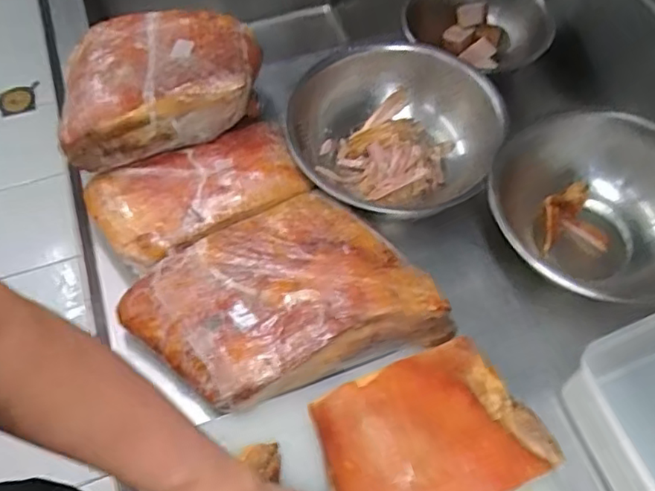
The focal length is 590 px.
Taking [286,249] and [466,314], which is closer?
[286,249]

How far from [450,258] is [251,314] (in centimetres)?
24.3

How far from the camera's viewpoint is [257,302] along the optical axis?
559mm

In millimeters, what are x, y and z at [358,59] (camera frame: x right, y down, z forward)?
(37, -225, 712)

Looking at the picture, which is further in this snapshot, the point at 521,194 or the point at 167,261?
the point at 521,194

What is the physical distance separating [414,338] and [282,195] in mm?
206

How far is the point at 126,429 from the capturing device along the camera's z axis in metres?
0.409

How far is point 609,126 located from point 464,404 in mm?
353

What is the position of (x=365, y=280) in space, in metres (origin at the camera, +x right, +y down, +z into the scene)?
(0.036, 0.033, 0.569)

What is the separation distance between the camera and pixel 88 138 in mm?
613

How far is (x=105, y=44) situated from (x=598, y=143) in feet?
1.822

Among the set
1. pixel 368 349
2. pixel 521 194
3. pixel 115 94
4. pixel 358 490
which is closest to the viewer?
pixel 358 490

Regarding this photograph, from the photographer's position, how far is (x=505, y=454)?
480mm

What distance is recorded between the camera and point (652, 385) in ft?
1.920

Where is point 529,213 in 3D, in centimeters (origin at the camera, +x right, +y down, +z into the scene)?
(23.9, -3.8, 70.0)

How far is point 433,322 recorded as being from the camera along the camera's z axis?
1.864ft

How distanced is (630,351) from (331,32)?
108.2 centimetres

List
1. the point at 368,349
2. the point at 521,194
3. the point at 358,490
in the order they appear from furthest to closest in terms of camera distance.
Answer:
the point at 521,194, the point at 368,349, the point at 358,490

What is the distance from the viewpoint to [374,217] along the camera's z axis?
0.674m

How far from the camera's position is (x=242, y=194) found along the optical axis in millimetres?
630

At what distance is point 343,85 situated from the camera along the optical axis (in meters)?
0.719

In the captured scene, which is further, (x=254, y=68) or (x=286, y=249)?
(x=254, y=68)

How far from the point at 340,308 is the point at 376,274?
2.13 inches
